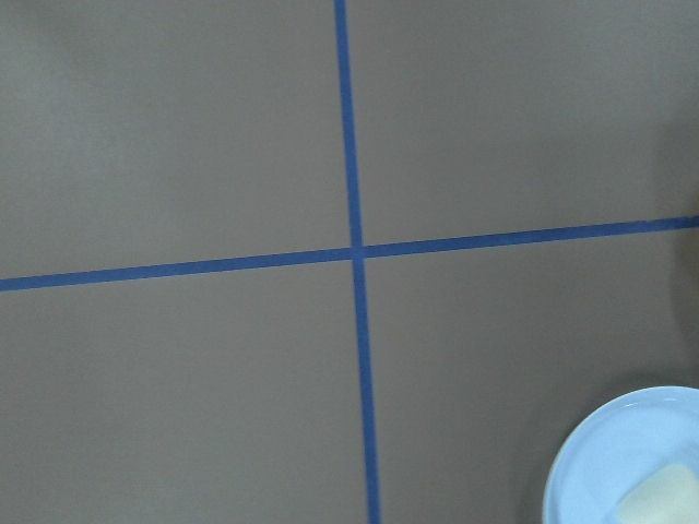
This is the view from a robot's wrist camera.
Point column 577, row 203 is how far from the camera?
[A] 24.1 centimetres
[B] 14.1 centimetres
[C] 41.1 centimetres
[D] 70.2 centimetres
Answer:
C
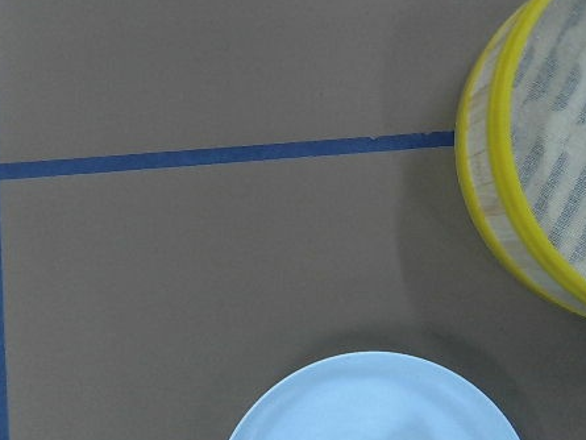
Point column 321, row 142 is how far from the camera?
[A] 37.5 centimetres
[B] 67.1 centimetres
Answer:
A
